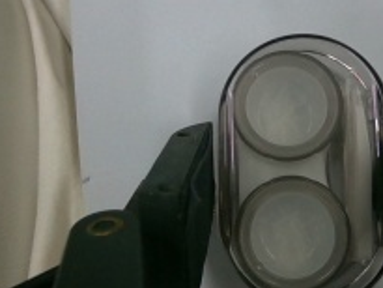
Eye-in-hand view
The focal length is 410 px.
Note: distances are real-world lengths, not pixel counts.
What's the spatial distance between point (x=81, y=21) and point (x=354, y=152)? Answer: About 9.0 cm.
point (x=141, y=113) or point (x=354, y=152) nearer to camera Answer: I'd say point (x=354, y=152).
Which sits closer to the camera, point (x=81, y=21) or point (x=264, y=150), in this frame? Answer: It looks like point (x=264, y=150) is nearer.
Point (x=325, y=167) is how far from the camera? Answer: Approximately 8.0 cm.
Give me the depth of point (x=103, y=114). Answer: Its depth is about 12.2 cm.
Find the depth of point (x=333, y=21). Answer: I'd estimate 11.2 cm.
